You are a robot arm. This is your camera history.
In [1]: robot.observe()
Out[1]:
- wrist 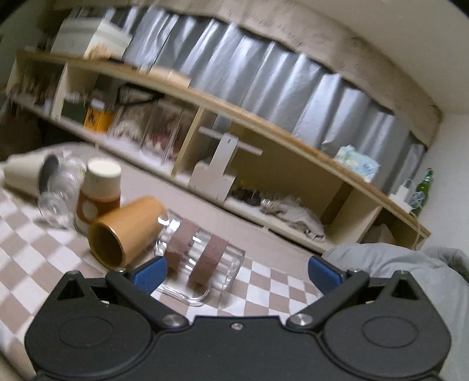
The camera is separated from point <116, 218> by 24.7 centimeters.
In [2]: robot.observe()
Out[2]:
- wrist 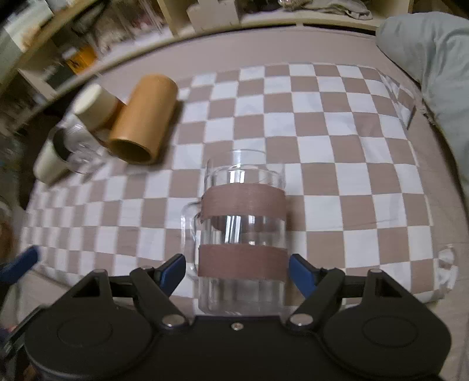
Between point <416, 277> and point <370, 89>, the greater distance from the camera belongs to point <370, 89>.
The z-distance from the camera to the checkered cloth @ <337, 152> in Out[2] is 23.2 centimeters.
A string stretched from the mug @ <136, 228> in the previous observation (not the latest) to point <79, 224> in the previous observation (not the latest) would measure 10.8 centimeters.
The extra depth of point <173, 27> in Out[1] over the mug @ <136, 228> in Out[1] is 53.5 centimeters.
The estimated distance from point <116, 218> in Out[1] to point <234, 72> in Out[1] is 85.4 centimeters.
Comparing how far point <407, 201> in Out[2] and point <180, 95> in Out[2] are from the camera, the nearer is point <407, 201> in Out[2].
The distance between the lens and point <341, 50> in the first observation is 72.6 centimeters.
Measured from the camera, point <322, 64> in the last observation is 28.4 centimeters away.
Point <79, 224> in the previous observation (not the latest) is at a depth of 26.5 centimeters.
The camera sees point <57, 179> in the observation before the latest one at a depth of 26.4 centimeters.
